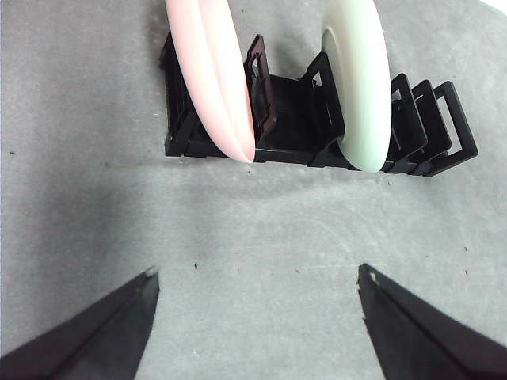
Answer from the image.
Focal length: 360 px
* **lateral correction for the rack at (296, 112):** right
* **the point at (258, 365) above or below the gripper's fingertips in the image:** below
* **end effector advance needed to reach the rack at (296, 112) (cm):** 34.4
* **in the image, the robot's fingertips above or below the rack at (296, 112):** below
